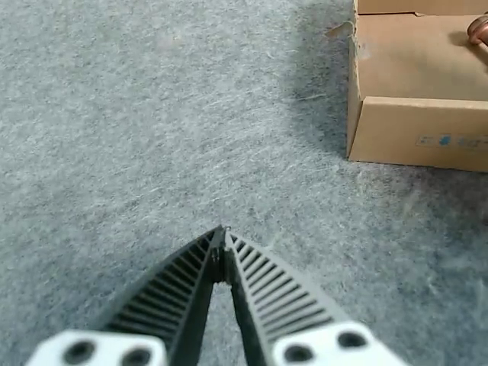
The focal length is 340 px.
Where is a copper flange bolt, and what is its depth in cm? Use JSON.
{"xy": [478, 28], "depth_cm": 23.5}
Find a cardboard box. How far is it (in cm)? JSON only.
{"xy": [417, 110], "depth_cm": 16.5}
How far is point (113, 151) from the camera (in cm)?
24.0
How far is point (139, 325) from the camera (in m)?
0.084
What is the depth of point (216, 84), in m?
0.262
